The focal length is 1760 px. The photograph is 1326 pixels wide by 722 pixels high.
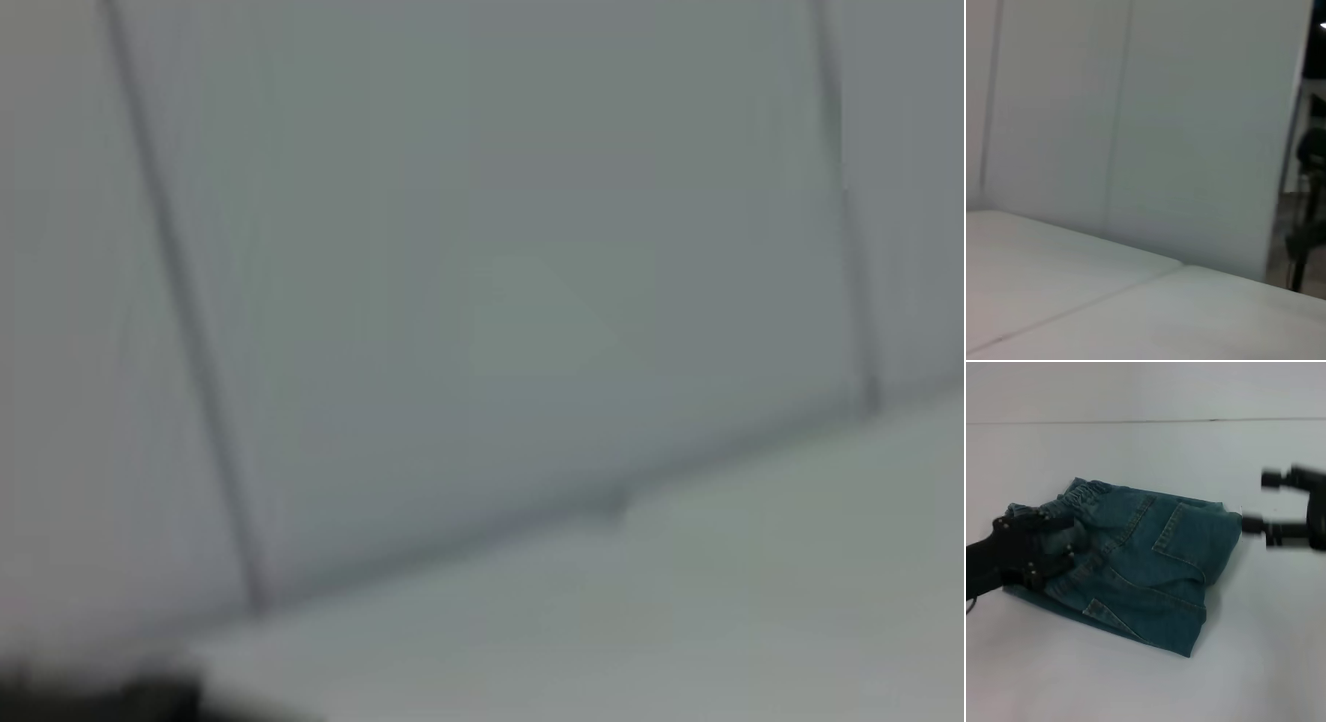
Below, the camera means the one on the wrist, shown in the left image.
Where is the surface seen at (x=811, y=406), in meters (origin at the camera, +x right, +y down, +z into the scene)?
(0.182, 0.025, 0.976)

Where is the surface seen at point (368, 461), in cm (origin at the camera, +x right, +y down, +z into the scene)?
(-5.6, 5.0, 87.2)

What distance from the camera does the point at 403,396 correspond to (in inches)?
34.36

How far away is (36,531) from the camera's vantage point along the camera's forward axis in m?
0.811

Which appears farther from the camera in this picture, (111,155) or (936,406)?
(936,406)

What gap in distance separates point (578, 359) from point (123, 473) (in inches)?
9.40

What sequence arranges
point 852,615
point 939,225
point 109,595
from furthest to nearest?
point 939,225
point 109,595
point 852,615

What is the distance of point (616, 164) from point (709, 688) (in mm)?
307

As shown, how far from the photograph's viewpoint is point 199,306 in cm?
82.2

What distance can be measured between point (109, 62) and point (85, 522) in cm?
21.1

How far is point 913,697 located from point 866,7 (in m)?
0.424

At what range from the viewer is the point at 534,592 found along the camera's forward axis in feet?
2.703

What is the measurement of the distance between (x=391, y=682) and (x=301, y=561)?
0.424ft

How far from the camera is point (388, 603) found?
844 mm

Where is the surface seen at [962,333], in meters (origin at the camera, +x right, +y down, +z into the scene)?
(0.274, -0.016, 1.009)

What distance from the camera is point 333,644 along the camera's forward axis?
2.649 feet

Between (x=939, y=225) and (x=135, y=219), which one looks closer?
(x=135, y=219)

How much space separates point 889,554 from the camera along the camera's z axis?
794 millimetres

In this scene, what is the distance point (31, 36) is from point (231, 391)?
0.187 meters

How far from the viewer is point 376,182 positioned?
0.845 meters

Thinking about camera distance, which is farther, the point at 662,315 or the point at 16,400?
the point at 662,315

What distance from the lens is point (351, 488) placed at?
87.1cm

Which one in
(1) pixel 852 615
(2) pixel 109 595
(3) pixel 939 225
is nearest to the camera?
(1) pixel 852 615
